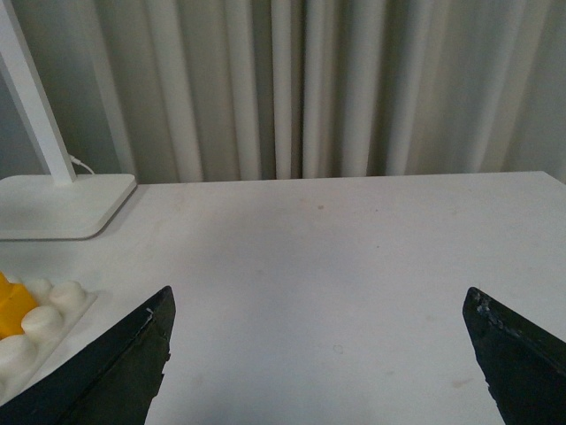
1. closer to camera: point (194, 385) or point (353, 26)?
1. point (194, 385) 2. point (353, 26)
1
2. Which is at less depth: point (113, 294) or point (173, 380)?
1. point (173, 380) 2. point (113, 294)
1
3. Compute the depth of point (86, 315) in camera coordinates.
1. 0.159 metres 2. 0.335 metres
2
4. Are the camera and point (388, 166) separated by more than 0.32 metres?
1. No 2. Yes
2
5. Say how far point (353, 26) is from point (86, 315).
1. 0.500 metres 2. 1.007 metres 3. 2.028 metres 4. 0.248 metres
1
6. Roughly how far is point (113, 294) from point (194, 385) in the actual scene?
1. 0.148 metres 2. 0.276 metres
1
7. what is distance of point (214, 189) to the camera
1. 0.581 metres 2. 0.284 metres
1
